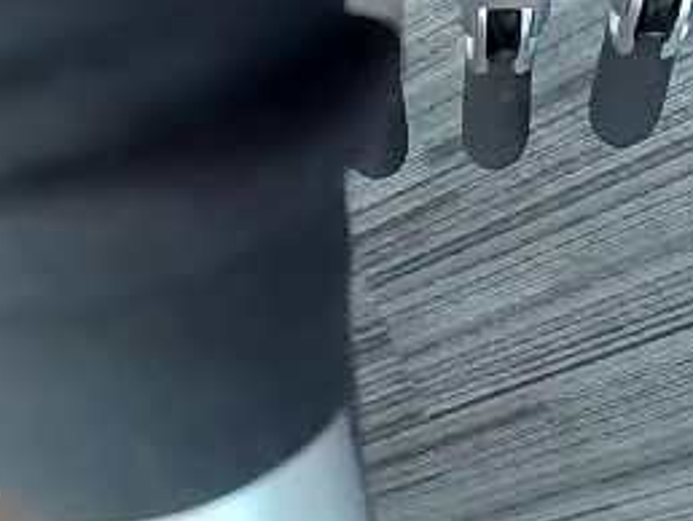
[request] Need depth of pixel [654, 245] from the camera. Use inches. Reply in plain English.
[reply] In camera coordinates, pixel [654, 245] has a depth of 22.6 inches.
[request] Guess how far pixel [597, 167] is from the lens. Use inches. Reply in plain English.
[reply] The depth of pixel [597, 167] is 22.9 inches.
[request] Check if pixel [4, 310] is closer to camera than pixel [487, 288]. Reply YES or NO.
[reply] YES
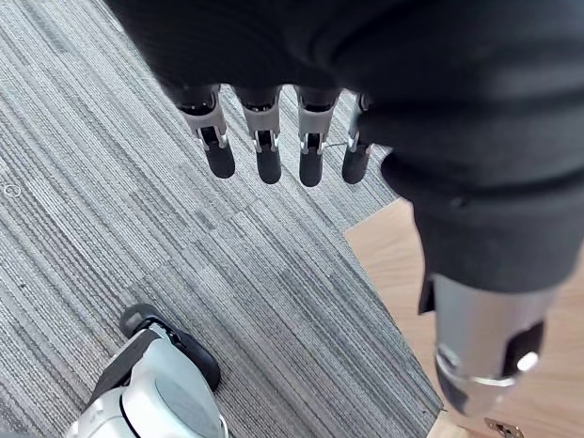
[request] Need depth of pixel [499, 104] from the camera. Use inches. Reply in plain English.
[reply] In camera coordinates, pixel [499, 104] has a depth of 1.4 inches.
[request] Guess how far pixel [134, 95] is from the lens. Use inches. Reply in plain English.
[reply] The depth of pixel [134, 95] is 22.9 inches.
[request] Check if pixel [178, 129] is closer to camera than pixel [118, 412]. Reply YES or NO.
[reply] NO
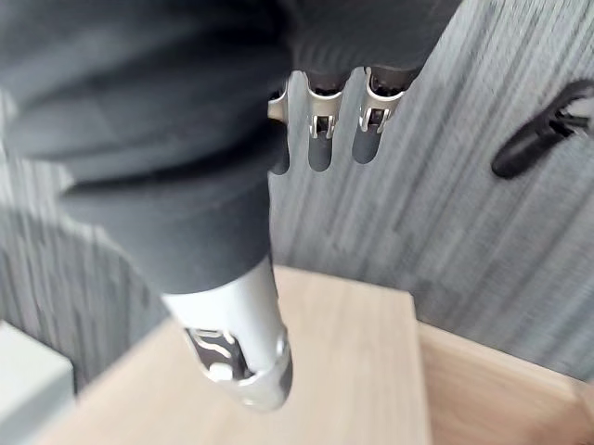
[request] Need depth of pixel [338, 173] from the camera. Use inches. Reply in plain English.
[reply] In camera coordinates, pixel [338, 173] has a depth of 24.4 inches.
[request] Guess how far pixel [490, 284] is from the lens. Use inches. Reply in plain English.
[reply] The depth of pixel [490, 284] is 24.3 inches.
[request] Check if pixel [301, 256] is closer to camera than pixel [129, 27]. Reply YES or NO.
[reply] NO
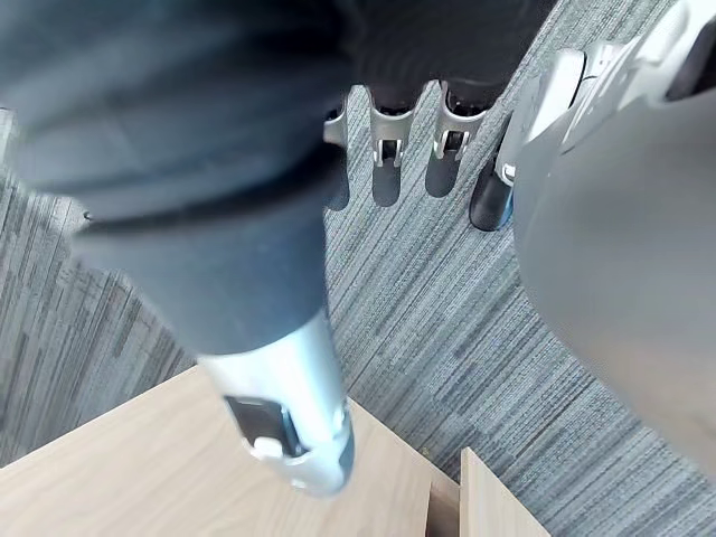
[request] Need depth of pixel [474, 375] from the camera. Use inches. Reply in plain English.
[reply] In camera coordinates, pixel [474, 375] has a depth of 24.1 inches.
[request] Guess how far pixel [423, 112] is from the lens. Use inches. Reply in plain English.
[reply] The depth of pixel [423, 112] is 22.0 inches.
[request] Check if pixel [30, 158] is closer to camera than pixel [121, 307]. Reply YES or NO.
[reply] YES
